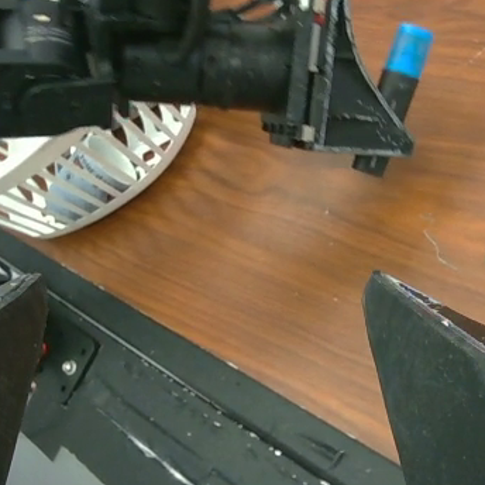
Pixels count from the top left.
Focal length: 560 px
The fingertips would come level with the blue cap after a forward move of two hundred forty-six millimetres.
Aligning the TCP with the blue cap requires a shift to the right.
